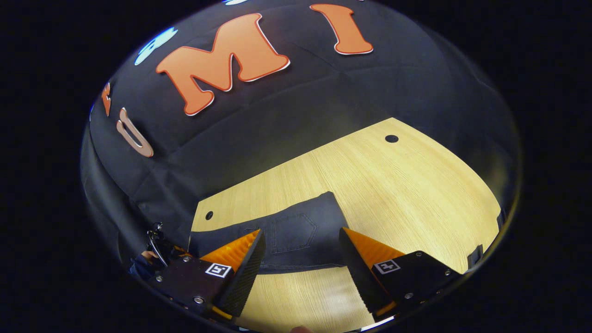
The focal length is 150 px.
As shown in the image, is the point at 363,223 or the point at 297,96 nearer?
the point at 363,223

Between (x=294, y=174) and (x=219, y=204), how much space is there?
0.398 m

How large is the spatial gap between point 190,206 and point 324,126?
89.5 cm

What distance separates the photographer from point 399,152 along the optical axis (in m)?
0.426

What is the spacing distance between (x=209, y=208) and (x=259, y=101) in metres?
0.609

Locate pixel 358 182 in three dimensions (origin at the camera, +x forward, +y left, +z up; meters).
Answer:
(0.419, -0.187, -0.043)

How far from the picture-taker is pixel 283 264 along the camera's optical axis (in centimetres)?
27.8

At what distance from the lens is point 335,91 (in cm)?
42.7

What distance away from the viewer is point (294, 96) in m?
0.417

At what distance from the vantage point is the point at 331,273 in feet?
0.830

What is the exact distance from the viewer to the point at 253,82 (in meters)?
0.344

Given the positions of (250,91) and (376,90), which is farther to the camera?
(376,90)

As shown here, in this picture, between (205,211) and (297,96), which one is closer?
(297,96)

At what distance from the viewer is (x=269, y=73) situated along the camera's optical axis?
33.5 cm

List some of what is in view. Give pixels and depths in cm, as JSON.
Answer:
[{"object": "back pocket", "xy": [293, 231], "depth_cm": 34.5}]

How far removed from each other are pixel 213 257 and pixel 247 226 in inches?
15.02

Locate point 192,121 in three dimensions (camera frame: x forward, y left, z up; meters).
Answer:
(0.382, 0.354, 0.186)

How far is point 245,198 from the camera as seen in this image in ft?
1.892
